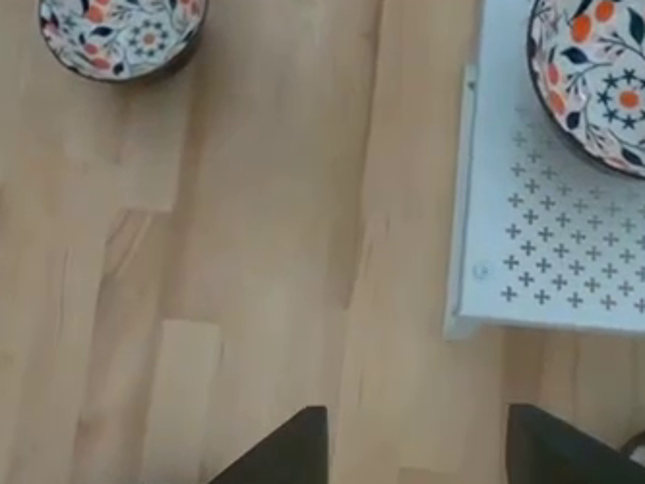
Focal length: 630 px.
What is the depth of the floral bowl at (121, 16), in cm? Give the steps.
Actual size: about 10.9 cm
Opposite edges: (41, 26), (200, 26)
Apparent size = 200 - 41 = 159 px
Depth = focal length * actual size / apparent size = 630 * 10.9 / 159 = 43.2 cm
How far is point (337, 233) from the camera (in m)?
0.46
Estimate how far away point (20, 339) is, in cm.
46.0
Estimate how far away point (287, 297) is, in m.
0.45
